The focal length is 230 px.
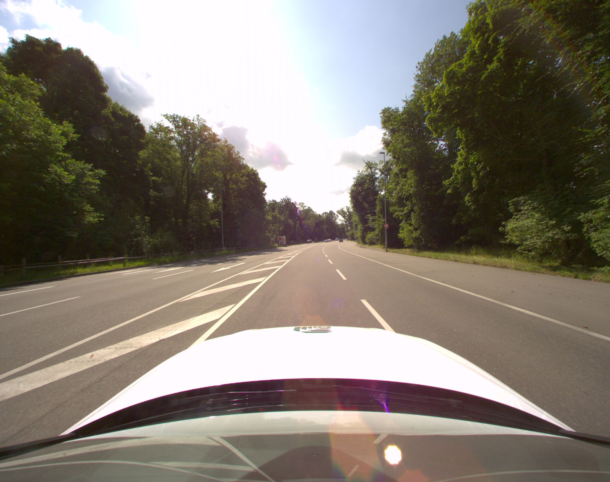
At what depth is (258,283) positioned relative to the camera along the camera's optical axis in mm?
8101

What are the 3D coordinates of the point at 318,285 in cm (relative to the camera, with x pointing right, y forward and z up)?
(29, 761, -152)

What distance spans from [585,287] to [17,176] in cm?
2447

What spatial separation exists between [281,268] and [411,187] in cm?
2045

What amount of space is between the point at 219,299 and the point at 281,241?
154 ft

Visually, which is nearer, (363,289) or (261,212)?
(363,289)

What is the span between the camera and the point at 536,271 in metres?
9.54

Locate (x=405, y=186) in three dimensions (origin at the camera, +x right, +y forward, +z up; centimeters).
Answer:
(1041, 2476, 572)

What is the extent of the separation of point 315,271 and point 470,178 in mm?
12803

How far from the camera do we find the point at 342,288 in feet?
23.7

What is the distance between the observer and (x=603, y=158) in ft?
22.1

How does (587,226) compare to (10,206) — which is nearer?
(587,226)

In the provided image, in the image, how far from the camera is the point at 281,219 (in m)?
63.6

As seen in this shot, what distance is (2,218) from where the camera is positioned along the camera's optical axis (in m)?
11.2

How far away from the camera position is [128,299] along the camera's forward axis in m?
6.10

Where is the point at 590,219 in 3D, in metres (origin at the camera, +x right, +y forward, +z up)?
(9.46, 7.68, 0.67)

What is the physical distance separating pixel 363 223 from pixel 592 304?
153ft

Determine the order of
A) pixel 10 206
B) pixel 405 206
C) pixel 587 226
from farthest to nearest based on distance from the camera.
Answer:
pixel 405 206, pixel 10 206, pixel 587 226

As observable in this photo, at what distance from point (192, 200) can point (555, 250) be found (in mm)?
32326

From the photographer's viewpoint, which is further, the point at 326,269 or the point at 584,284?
the point at 326,269

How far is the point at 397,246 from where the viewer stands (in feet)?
106

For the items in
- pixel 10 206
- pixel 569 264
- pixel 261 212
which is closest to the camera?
pixel 569 264

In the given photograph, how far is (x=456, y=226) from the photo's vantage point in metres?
24.0
